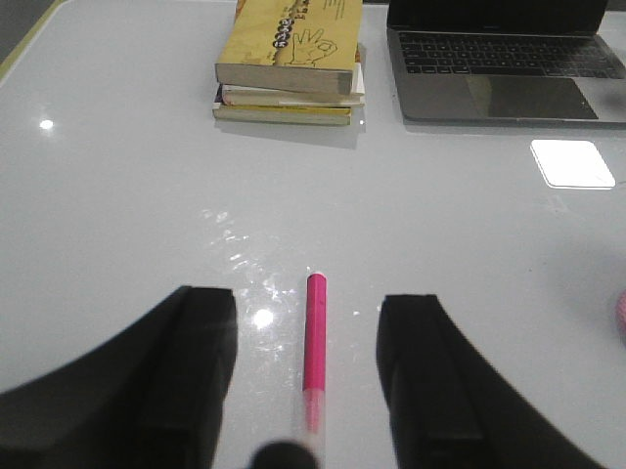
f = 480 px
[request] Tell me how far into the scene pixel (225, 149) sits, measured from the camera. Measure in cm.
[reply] 50.7 centimeters
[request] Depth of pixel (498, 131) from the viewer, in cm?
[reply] 54.1 centimeters
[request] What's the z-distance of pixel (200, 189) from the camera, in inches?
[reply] 18.4 inches
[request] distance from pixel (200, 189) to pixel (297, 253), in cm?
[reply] 12.3 centimeters
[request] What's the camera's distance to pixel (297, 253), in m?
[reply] 0.417 meters
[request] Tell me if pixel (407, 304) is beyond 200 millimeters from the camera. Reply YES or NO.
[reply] NO
